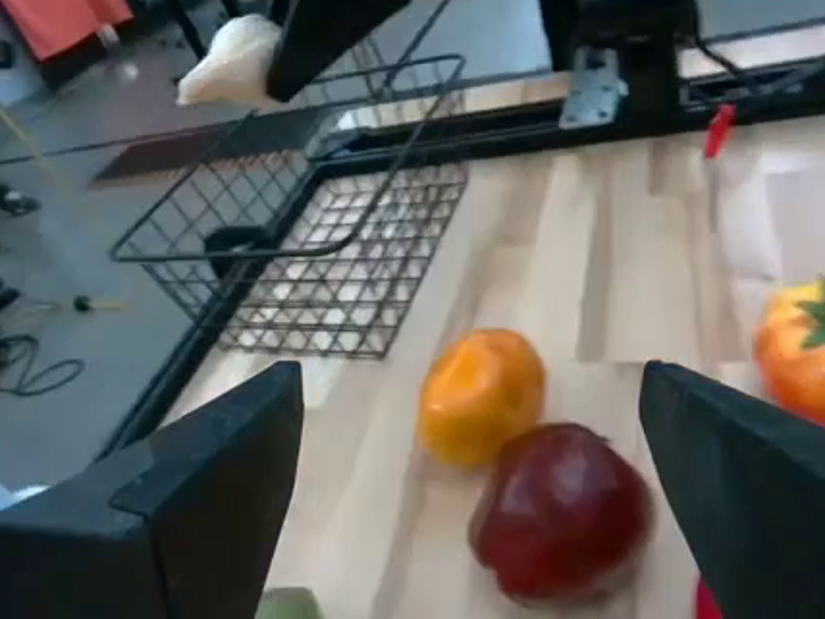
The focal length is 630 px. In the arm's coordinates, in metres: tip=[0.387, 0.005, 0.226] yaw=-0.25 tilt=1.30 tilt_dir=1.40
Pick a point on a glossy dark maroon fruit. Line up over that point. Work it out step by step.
Glossy dark maroon fruit: at (561, 508)
Spot straight below the gripper: below the image
Error right in the image ≈ 0.004 m
Error up in the image ≈ 0.081 m
Image right, in the arm's axes = (cos(yaw), sin(yaw)) = (cos(-0.25), sin(-0.25)) = (0.969, -0.247)
Image up, in the arm's axes = (-sin(yaw), cos(yaw)) = (0.247, 0.969)
Move = error right * image right + error up * image up = 0.004 * (0.969, -0.247) + 0.081 * (0.247, 0.969) = (0.024, 0.078) m
New position = tip + move = (0.387, 0.005) + (0.024, 0.078) = (0.411, 0.083) m
Length of the move = sqrt(0.024^2 + 0.078^2) = 0.082 m
Lined up already (within 0.02 m)? 0.082 >= 0.02, so no
